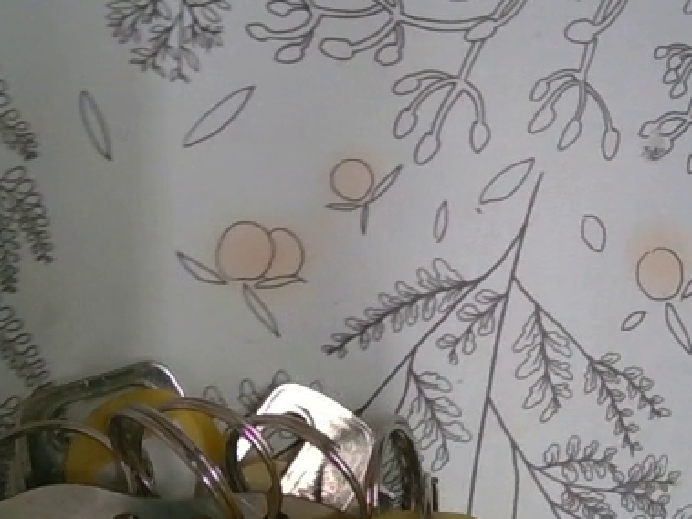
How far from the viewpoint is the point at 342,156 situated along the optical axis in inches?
4.56

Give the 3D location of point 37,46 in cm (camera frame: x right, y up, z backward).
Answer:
(-4.7, 3.2, -11.4)

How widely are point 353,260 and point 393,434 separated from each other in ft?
0.09

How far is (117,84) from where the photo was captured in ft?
0.38

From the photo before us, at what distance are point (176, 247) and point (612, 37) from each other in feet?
0.27

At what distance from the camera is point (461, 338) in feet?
0.38

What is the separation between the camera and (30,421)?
4.29 inches

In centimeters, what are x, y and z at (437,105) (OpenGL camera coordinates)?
(1.5, 2.5, -11.8)

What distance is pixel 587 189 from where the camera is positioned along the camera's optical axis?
11.8 centimetres

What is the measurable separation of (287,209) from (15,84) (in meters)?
0.04

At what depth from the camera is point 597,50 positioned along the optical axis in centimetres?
12.0

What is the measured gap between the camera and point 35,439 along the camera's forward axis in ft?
0.36

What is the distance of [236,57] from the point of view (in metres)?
0.12

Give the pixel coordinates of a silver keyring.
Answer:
(408,479)

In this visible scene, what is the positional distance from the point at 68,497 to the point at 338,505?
3.9 cm
